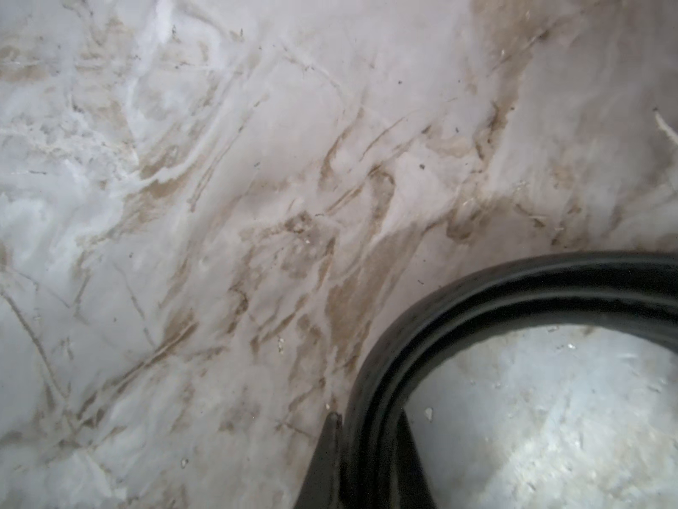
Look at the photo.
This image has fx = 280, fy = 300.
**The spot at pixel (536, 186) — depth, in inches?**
Approximately 3.7 in.

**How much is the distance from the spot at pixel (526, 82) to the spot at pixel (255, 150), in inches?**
Approximately 4.1 in.

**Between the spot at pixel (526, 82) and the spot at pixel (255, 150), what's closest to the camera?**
The spot at pixel (526, 82).

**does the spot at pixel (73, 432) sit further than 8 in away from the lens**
No.

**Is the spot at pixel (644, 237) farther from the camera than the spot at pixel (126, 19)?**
No.

